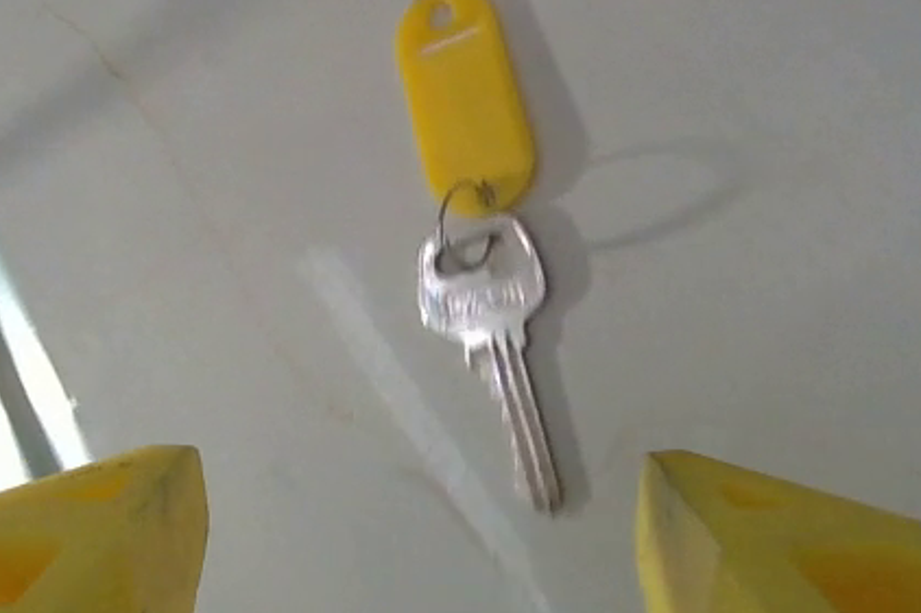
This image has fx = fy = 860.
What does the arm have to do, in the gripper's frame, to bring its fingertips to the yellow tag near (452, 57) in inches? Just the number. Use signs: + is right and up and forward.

(0.3, 0.7, 3.6)

